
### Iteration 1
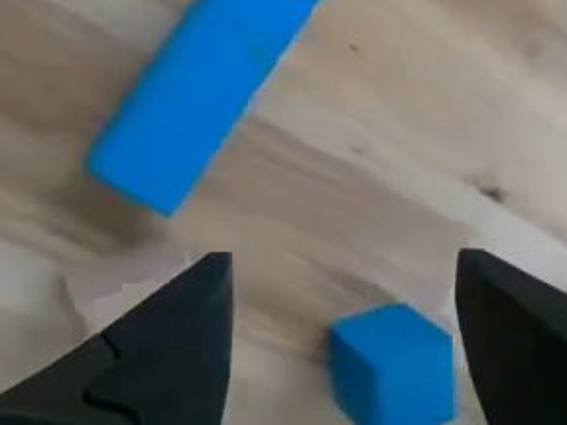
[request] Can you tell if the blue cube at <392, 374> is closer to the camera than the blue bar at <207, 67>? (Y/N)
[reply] N
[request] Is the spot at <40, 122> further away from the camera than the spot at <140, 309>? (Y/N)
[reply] Y
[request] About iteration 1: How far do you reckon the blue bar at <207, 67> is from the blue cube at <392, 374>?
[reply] 10.5 centimeters

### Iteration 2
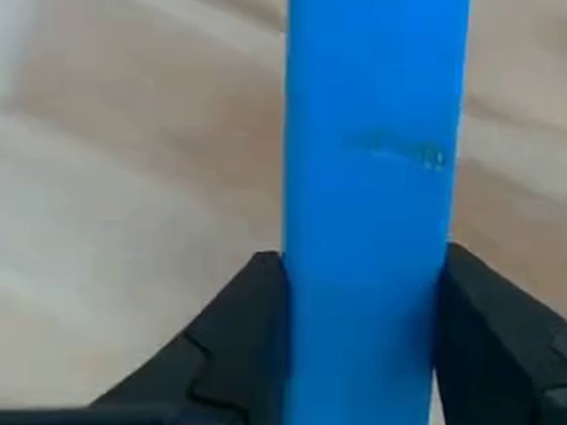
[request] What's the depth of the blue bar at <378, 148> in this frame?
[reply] 8.8 centimeters
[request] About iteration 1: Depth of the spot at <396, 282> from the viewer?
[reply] 22.6 centimeters
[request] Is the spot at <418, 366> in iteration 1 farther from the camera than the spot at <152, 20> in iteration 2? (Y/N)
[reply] Y

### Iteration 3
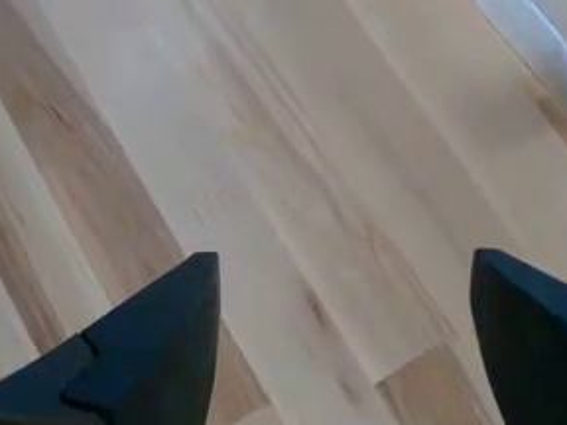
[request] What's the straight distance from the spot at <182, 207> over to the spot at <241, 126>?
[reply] 4.9 centimeters
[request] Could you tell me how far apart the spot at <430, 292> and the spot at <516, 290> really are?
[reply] 21.2 centimeters
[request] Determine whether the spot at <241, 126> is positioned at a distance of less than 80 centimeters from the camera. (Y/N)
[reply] Y

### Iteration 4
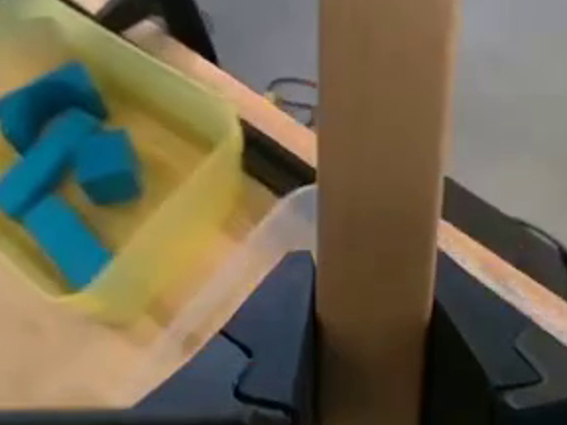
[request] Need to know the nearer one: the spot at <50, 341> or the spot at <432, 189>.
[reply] the spot at <432, 189>
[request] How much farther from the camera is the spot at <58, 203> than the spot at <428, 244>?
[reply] 29.0 centimeters
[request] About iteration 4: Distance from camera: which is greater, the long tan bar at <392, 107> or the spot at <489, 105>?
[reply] the spot at <489, 105>
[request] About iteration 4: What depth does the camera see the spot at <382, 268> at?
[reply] 7.5 centimeters
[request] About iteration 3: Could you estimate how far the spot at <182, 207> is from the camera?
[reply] 31.6 centimeters
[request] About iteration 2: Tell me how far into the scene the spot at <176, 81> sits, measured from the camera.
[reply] 15.2 centimeters
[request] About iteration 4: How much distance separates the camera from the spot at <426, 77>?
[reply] 6.6 centimeters
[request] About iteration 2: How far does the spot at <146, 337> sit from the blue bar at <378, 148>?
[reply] 10.2 centimeters
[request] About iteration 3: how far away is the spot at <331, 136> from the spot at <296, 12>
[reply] 6.7 centimeters
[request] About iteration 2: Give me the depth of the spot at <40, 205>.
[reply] 16.3 centimeters
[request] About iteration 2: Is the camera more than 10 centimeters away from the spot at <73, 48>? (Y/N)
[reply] Y
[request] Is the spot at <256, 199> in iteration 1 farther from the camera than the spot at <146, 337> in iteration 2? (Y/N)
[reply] Y
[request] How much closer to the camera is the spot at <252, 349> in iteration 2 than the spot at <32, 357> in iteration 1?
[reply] 10.8 centimeters
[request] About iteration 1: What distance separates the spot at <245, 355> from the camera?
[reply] 20.8 centimeters
